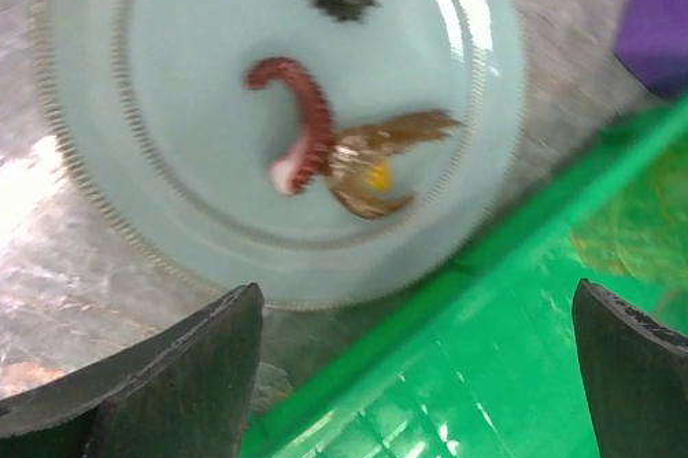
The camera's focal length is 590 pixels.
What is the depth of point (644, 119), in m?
0.350
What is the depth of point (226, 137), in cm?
26.5
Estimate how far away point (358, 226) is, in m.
0.297
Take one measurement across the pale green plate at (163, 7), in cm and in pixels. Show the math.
True size ≈ 21.9 cm
Opposite edges: (47, 102), (521, 102)
Apparent size = 521 − 47 = 474 px
